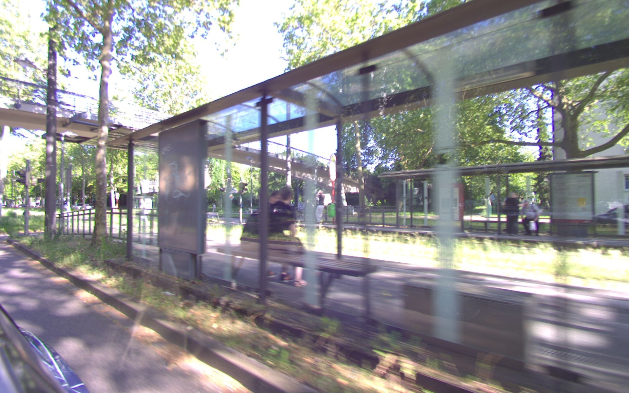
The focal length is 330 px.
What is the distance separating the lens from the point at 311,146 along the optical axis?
319 centimetres

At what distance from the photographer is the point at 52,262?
24.1 ft

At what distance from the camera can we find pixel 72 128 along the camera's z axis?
16879mm

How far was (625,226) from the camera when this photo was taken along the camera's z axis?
35.2ft

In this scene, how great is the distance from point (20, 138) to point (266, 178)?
43.3m

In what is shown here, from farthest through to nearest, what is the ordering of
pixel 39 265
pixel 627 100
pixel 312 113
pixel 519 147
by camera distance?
pixel 519 147, pixel 627 100, pixel 39 265, pixel 312 113

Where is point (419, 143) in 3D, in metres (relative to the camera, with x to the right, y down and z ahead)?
(7.64, -3.49, 22.80)

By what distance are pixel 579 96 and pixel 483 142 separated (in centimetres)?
2697

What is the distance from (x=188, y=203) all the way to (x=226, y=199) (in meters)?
0.85

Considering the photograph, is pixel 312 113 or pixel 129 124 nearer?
pixel 312 113

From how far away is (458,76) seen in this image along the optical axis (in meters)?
2.28

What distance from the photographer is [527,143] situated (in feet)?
66.7

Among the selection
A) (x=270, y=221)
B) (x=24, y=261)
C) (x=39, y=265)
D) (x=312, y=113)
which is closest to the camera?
(x=312, y=113)

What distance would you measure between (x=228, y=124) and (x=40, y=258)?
7.31 meters

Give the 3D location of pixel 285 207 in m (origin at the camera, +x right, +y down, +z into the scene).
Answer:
(-0.29, 0.14, 3.83)

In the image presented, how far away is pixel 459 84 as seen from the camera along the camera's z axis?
86.9 inches

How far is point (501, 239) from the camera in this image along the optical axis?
34.0 ft

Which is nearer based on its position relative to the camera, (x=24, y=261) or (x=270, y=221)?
(x=270, y=221)

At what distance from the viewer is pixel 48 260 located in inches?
301

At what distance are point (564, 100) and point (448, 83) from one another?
0.71 metres

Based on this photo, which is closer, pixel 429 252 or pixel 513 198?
pixel 429 252

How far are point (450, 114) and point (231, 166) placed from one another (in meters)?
2.68

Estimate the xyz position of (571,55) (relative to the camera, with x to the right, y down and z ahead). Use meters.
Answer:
(1.48, -0.77, 1.85)
